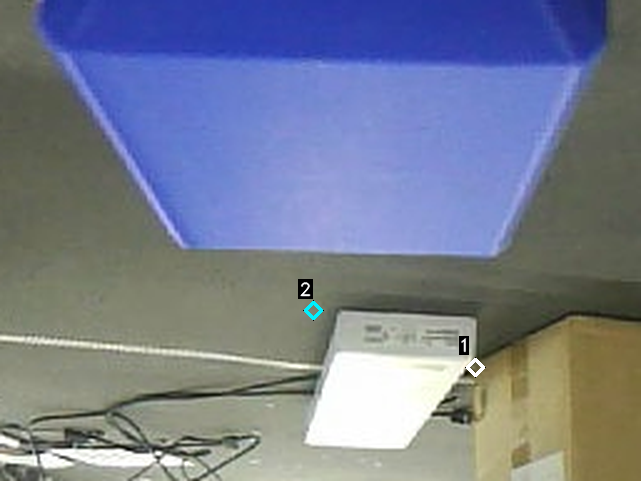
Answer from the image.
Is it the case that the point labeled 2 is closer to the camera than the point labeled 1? Yes
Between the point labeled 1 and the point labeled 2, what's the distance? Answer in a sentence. I'd say 28 cm.
